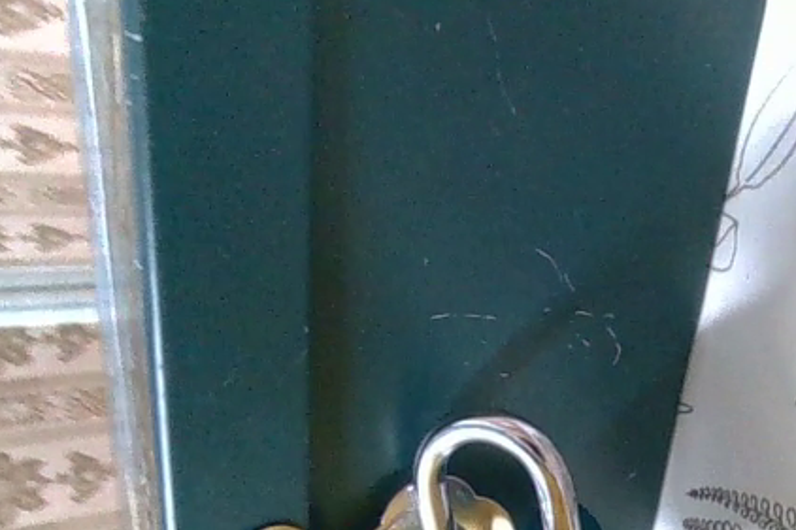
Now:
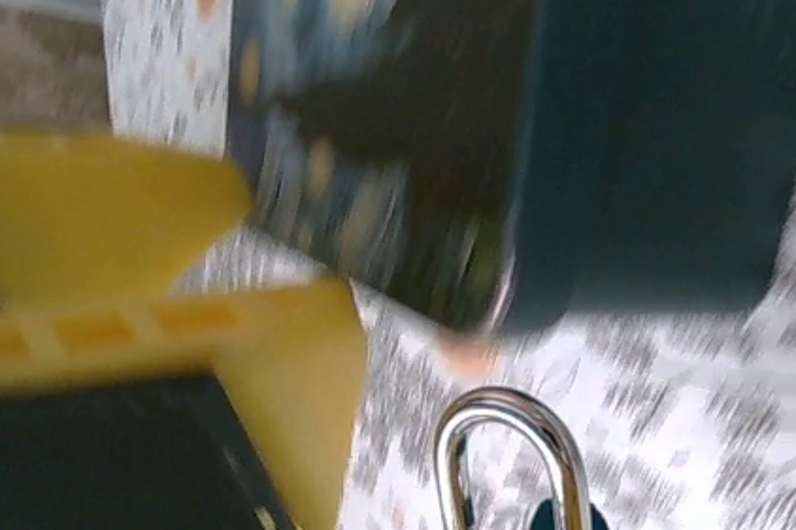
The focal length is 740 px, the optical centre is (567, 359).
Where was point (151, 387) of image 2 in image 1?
moved
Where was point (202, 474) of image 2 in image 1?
moved
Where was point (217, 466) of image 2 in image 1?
moved
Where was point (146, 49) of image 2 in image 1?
hidden
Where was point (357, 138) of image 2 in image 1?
out of view
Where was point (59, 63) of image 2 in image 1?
hidden
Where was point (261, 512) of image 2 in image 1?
out of view
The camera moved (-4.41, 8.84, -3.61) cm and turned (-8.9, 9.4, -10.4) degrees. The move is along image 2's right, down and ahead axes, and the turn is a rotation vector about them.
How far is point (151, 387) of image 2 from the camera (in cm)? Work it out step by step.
In image 1: it moved, so can't triangulate
Depth ≈ 7.6 cm
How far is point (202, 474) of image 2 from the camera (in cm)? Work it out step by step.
In image 1: it moved, so can't triangulate
Depth ≈ 8.1 cm
